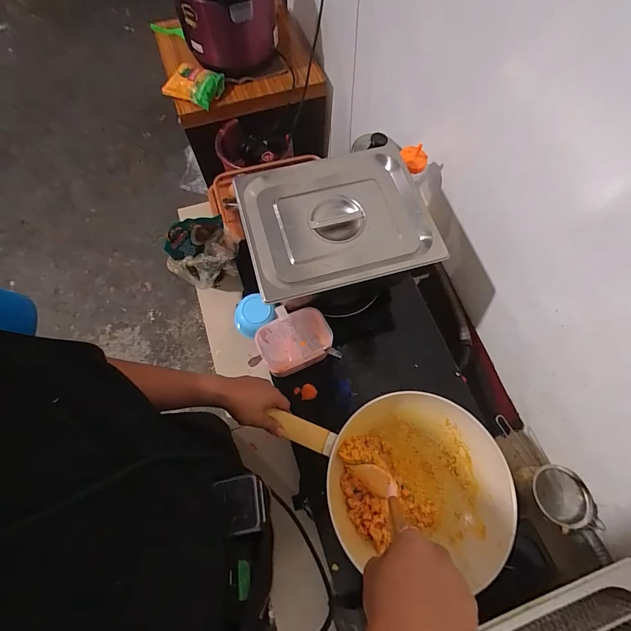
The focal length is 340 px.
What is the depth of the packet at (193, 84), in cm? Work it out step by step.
Edges: (170, 76), (222, 95)
Physical size ≈ 17.4 cm
Size in the image = √((222 − 170)² + (95 − 76)²) = 55 px
Depth = focal length × physical size ÷ size in the image = 340 × 17.4 ÷ 55 = 107.6 cm
